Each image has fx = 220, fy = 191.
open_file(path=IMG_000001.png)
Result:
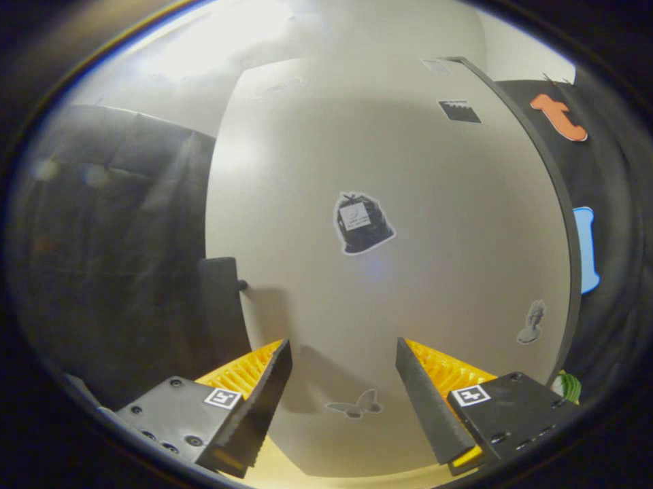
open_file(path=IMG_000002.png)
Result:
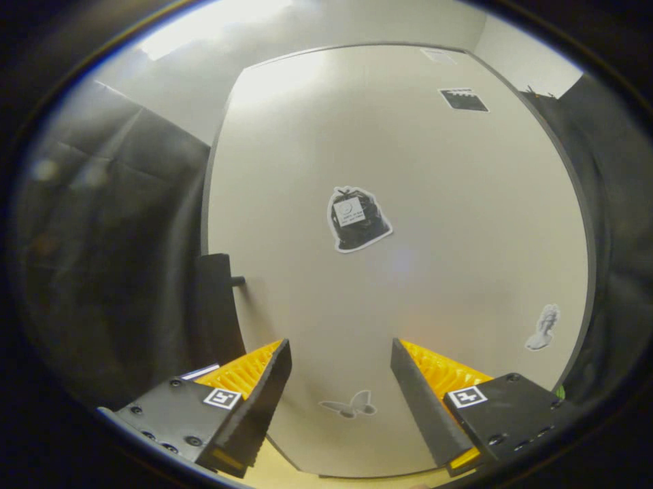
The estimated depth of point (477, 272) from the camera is 12.8 centimeters.
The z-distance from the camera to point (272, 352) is 12.1 centimeters.
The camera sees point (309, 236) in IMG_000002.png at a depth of 17.4 centimeters.
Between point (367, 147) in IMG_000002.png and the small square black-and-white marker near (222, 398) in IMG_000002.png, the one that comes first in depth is the small square black-and-white marker near (222, 398) in IMG_000002.png.
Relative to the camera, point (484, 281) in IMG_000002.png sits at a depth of 12.5 centimeters.
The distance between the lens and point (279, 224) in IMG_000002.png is 18.6 centimeters.
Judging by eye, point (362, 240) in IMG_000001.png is 16.0 centimeters from the camera.
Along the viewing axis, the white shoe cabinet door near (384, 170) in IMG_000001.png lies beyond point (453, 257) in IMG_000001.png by 2.2 centimeters.
